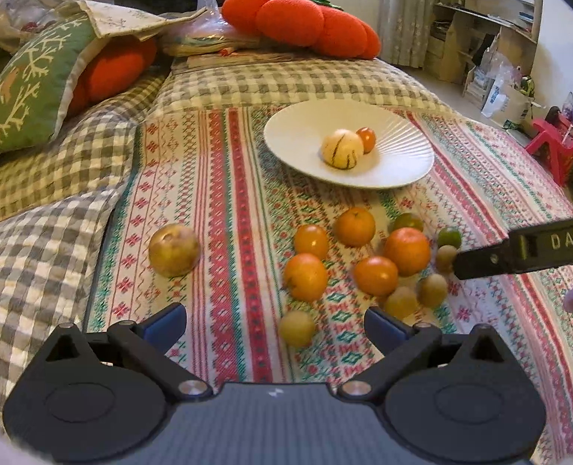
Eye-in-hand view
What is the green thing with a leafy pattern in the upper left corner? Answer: A cushion
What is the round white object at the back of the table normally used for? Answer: Holding or serving food
For the small orange tomato at (366, 139) and the brownish apple-like fruit at (174, 249), how much farther from the camera is the first (cm)? Answer: 11.9 centimetres.
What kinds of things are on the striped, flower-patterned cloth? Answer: Small round fruits or tomatoes and a white plate
